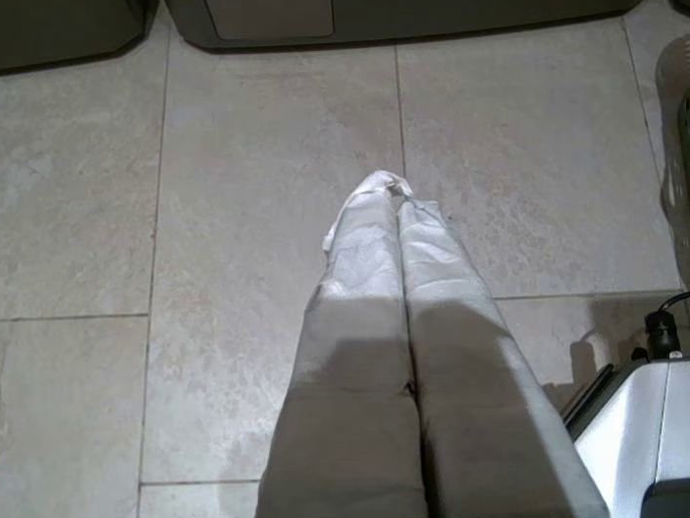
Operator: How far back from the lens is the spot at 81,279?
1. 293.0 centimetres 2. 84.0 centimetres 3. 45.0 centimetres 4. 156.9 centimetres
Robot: 2
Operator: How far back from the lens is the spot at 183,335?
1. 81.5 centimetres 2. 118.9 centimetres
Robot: 1
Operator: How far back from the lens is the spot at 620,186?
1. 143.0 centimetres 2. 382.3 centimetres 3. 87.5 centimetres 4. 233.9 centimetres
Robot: 3
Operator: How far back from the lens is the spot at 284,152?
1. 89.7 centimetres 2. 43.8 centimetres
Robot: 1
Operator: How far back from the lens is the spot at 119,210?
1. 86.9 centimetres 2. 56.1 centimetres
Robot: 1
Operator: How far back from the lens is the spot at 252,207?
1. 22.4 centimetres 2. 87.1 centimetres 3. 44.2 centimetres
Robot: 2
